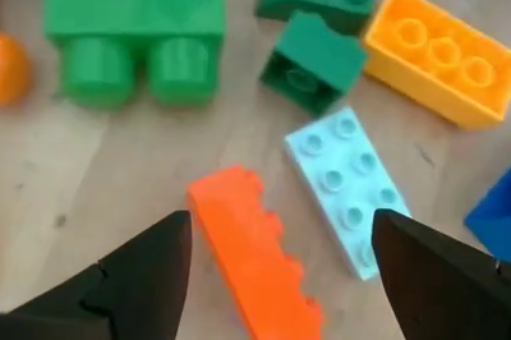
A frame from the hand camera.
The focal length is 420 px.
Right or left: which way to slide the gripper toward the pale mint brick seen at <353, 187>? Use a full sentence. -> In the photo, the pale mint brick seen at <353, 187> is found to the right of the gripper.
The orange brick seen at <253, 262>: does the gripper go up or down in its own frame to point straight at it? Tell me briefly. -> Move down.
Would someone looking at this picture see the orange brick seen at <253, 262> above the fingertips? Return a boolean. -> False.
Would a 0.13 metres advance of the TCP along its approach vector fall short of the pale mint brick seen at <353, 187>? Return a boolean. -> false
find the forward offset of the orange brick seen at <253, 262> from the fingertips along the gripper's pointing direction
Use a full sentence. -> Measured along the approach axis, the fingertips are short of the orange brick seen at <253, 262> by 19 millimetres.
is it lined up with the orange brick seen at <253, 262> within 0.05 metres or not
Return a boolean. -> true
